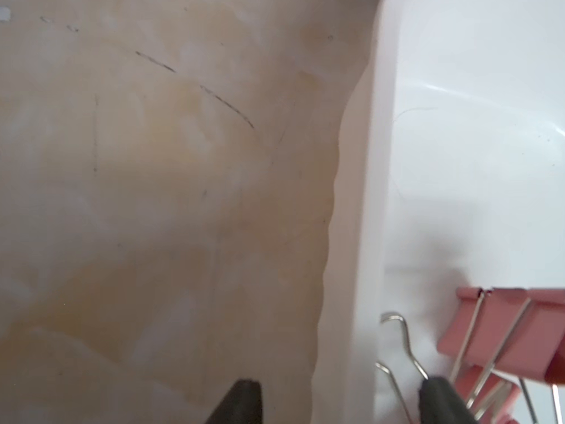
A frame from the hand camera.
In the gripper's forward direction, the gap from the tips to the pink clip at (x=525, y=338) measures 1.9 cm.
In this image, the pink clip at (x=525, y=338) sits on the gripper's right.
